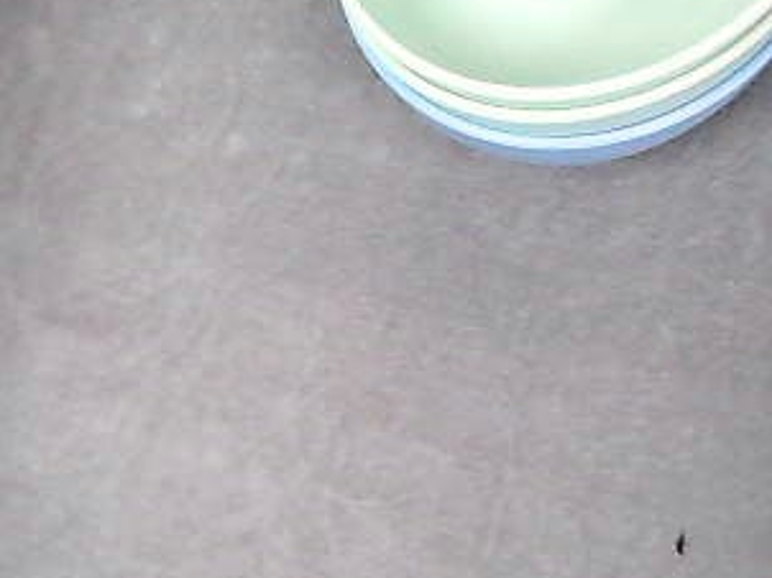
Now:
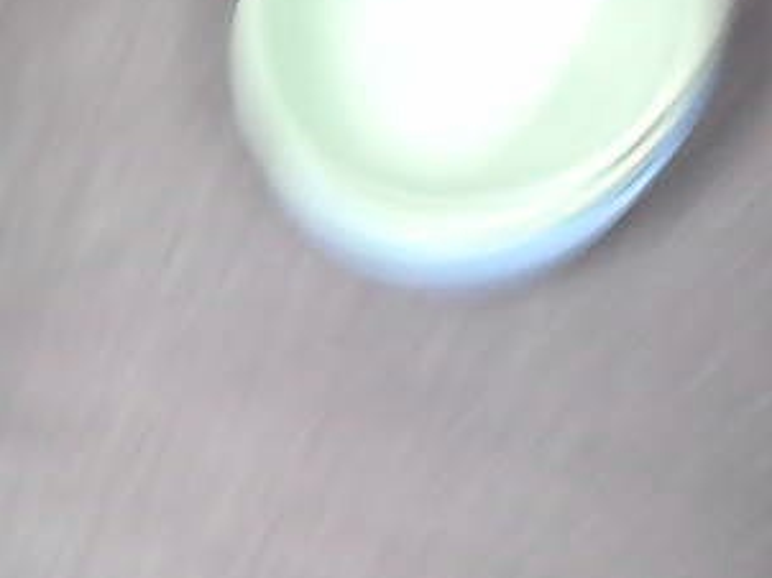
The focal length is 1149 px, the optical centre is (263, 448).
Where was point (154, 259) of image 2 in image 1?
[219, 130]
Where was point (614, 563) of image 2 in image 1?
[718, 466]
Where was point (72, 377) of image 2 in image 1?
[131, 258]
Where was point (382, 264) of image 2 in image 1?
[470, 137]
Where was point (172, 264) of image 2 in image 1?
[239, 136]
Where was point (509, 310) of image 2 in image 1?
[611, 189]
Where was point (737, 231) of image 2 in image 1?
out of view
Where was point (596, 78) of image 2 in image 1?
out of view
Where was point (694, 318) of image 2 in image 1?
out of view
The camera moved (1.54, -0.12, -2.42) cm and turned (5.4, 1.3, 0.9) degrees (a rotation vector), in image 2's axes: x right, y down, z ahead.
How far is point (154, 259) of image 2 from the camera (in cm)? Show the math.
In image 1: (219, 130)
Lens distortion: small
With the camera's turn undone = (219, 130) rotated by (-5.4, -1.3, -0.9) degrees = (190, 245)
Parallax in x = 190 - 154 = 36 px
Pixels from centre = 190 - 263 = -73 px
Depth = (focal length * move right - pixels from centre * move ahead) / parallax = (1149 * 1.54 - (-73) * (-2.42)) / 36 = (1769.46 - 176.66) / 36 = 1592.8 / 36 = 44.2 cm
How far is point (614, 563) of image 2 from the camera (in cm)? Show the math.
In image 1: (718, 466)
Lens distortion: small
With the camera's turn undone = (718, 466) rotated by (-5.4, -1.3, -0.9) degrees = (692, 567)
Parallax in x = 692 - 614 = 78 px
Pixels from centre = 692 - 263 = 429 px
Depth = (focal length * move right - pixels from centre * move ahead) / parallax = (1149 * 1.54 - 429 * (-2.42)) / 78 = (1769.46 - (-1038.18)) / 78 = 2807.64 / 78 = 36.0 cm
